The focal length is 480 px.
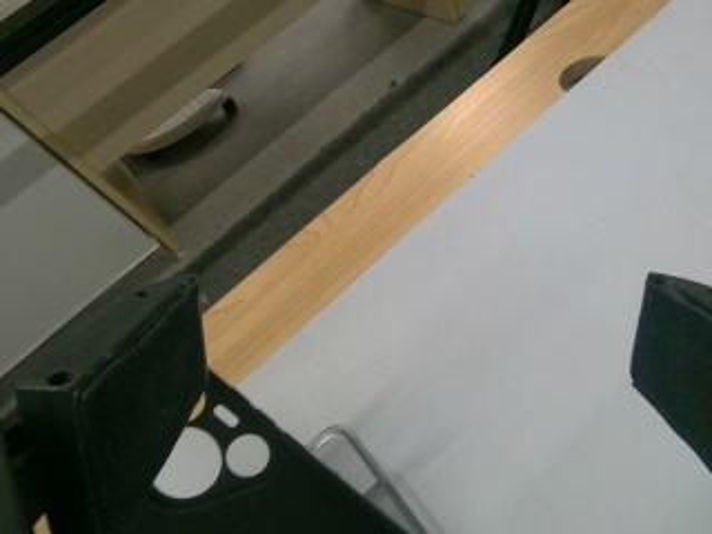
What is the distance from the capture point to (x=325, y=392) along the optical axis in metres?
0.30

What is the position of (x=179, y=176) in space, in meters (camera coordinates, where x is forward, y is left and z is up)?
(1.670, 0.608, 0.310)

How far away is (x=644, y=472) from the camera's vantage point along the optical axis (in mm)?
216

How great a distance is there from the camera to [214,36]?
118.5 cm

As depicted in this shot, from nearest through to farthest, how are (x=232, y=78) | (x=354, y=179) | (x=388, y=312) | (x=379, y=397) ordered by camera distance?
1. (x=379, y=397)
2. (x=388, y=312)
3. (x=354, y=179)
4. (x=232, y=78)

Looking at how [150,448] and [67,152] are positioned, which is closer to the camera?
[150,448]

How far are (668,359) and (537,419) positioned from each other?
17.8 cm

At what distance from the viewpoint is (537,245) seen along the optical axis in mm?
300

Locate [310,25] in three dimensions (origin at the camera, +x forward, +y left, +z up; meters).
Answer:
(1.909, 0.180, 0.958)

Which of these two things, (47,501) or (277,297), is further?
(277,297)

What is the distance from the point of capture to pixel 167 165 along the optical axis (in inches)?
68.12

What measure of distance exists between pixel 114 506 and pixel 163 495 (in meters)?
0.15

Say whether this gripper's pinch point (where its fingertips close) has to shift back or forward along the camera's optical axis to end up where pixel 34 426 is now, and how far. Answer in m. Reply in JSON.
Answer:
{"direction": "back", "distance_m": 0.054}

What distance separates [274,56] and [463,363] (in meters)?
1.86

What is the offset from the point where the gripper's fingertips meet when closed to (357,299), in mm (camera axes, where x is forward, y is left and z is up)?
(217, 11, -15)

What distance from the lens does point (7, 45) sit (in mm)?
721

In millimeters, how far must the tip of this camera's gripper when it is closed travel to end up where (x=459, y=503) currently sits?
172

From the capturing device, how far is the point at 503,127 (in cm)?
39.3

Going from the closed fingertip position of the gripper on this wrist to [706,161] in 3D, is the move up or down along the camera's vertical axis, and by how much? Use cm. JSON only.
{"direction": "up", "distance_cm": 7.2}

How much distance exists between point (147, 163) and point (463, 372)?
1.79m

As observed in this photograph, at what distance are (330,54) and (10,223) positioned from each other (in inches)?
44.99

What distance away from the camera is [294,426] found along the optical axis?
0.974 ft

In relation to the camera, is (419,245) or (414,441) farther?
(419,245)

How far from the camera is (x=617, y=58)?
359mm

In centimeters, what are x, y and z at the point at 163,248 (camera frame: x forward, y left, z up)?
(139.7, 55.3, 5.4)

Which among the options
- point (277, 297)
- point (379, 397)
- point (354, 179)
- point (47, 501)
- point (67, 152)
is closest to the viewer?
point (47, 501)

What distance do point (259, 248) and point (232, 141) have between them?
0.53 metres
